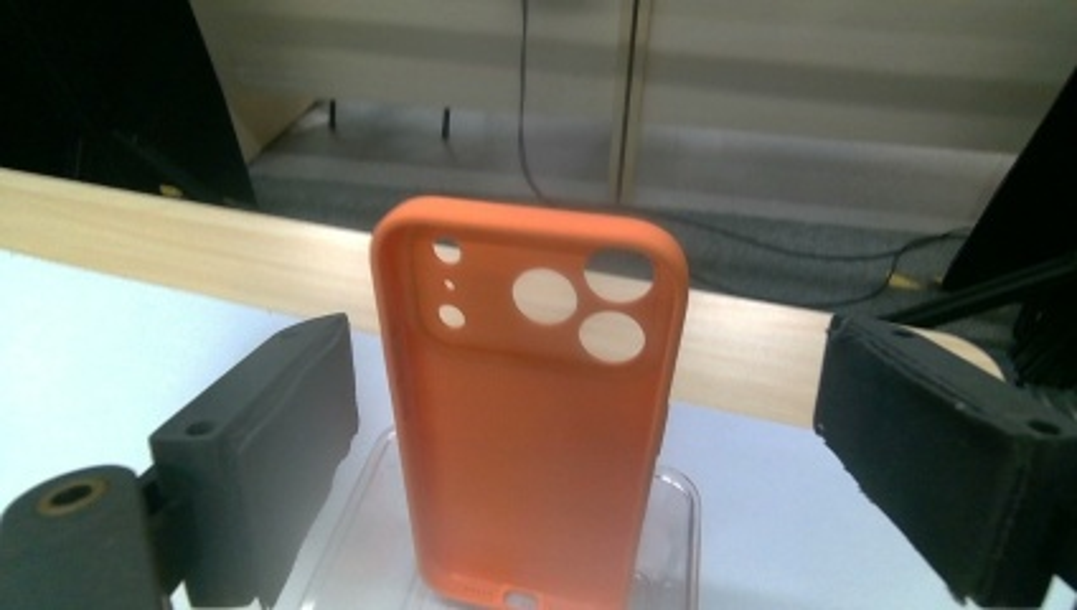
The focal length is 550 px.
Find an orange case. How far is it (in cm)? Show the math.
Position in the image: (532, 418)
Edges: (391, 394), (664, 423)
Size in the image = √((664 − 391)² + (423 − 394)²) = 275 px
Real size ≈ 7.6 cm
Depth = focal length × real size / size in the image = 550 × 7.6 / 275 = 15.2 cm
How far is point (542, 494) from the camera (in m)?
0.173
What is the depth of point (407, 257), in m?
0.137
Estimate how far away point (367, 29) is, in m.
1.316
